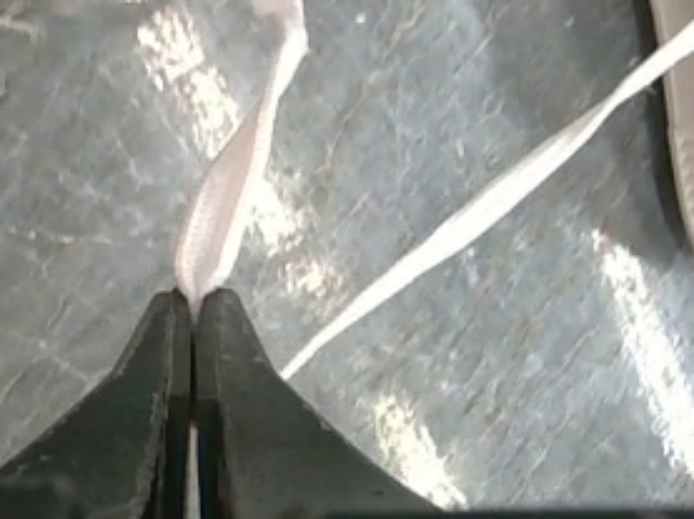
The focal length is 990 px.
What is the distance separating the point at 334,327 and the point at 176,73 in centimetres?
7.4

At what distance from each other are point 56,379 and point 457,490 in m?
0.12

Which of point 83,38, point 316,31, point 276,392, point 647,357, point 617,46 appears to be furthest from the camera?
point 647,357

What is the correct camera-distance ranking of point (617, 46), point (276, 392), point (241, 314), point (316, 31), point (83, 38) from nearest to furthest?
1. point (276, 392)
2. point (241, 314)
3. point (83, 38)
4. point (316, 31)
5. point (617, 46)

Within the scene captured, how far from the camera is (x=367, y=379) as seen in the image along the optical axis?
0.26m

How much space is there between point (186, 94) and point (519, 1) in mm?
92

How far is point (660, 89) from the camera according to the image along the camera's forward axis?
28.2 centimetres

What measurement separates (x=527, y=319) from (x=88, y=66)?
0.14m

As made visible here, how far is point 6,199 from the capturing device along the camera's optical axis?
0.643ft

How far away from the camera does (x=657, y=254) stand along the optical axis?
30.0cm

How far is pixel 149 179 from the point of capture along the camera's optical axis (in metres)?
0.21

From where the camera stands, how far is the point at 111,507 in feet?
0.23

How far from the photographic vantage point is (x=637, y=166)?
11.28 inches

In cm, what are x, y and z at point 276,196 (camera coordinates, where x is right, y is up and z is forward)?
(-1.7, 1.5, 22.9)

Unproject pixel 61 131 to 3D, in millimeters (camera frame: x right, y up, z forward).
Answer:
(-60, 27, 198)

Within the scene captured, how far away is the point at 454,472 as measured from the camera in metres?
0.28

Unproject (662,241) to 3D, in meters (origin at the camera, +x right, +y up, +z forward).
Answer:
(0.090, 0.006, 0.300)

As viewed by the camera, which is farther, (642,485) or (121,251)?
(642,485)

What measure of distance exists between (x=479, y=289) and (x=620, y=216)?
50 mm

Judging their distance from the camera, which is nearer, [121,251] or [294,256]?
[121,251]

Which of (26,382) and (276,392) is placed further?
(26,382)

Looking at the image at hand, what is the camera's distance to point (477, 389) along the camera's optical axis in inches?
10.94

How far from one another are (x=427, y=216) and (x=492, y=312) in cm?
3.6
